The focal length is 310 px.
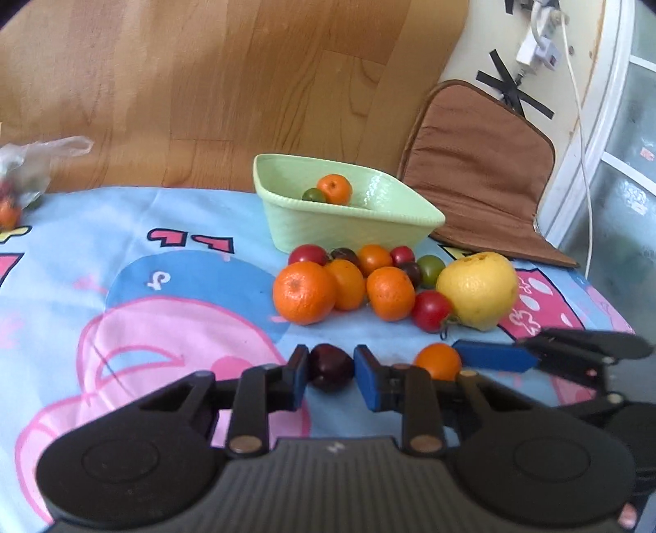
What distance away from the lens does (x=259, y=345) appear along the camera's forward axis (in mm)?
164

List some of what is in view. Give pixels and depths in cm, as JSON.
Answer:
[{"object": "pale green basket", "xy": [344, 213], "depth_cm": 21.7}, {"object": "dark purple tomato", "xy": [330, 366], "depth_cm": 14.3}, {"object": "big yellow fruit", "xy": [477, 289], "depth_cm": 19.3}, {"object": "brown cushion", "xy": [475, 172], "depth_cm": 45.2}]

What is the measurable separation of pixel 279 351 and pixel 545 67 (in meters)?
0.63

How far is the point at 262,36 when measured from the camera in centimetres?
26.1

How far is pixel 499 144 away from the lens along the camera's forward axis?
1.406 ft

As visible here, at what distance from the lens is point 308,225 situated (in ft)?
0.73

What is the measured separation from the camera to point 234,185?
373mm

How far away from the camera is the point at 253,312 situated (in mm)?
184

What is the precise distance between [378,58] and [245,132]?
197 millimetres

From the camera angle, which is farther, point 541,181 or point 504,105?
point 541,181

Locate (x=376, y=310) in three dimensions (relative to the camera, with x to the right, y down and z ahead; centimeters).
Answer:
(2.7, 1.9, 19.7)

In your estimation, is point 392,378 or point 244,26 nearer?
point 392,378

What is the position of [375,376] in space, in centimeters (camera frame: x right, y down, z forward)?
(1.5, 3.6, 11.0)

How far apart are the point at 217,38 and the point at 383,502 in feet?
1.33

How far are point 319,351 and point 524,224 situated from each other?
1.840ft

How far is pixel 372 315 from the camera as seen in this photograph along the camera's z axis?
208mm

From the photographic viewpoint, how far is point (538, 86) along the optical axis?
382 millimetres

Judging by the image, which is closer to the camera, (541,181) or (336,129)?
(336,129)
